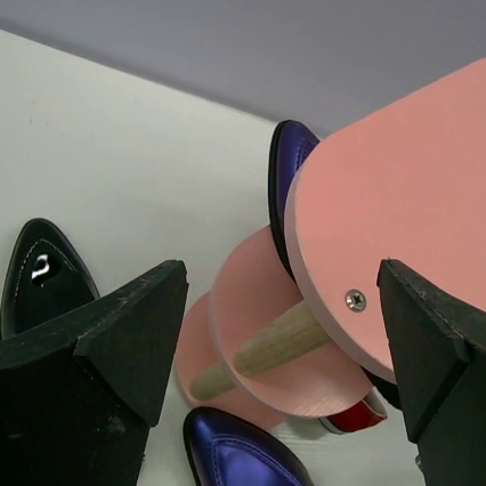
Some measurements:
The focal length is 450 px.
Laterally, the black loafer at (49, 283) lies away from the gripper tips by twenty-five centimetres to the left.
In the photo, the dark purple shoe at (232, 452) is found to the left of the gripper.
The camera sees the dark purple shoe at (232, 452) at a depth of forty-four centimetres.
